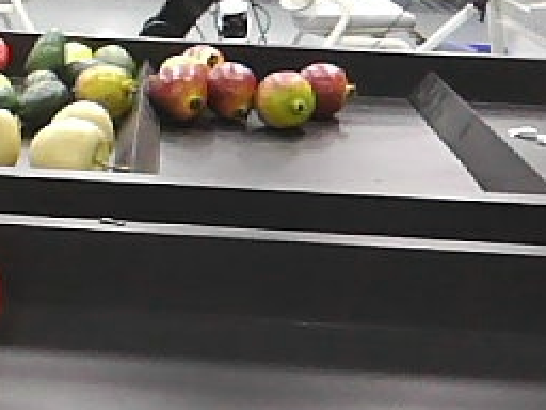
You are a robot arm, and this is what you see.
### Tell me the distance from the camera to the spot at pixel (306, 77). In cm, please. Roughly is fine. Leave out the unit.
143

### is the spot at pixel (11, 37) closer than 300 centimeters to the camera
Reply YES or NO.
YES

### Report the depth value at the spot at pixel (195, 197). In cm, please. Roughly is fine. Leave out the unit.
94

### From the camera, how far is the spot at pixel (122, 216) in cm? Roughly is fine. Leave out the unit.
94

### What's the as-the-crow-flies distance from the spot at pixel (195, 197) to the spot at pixel (306, 77) in cm? Roughly is fine. Leave out the unit.
52

### Say which is nearer to the lens: the spot at pixel (340, 312) or the spot at pixel (22, 159).
spot at pixel (340, 312)

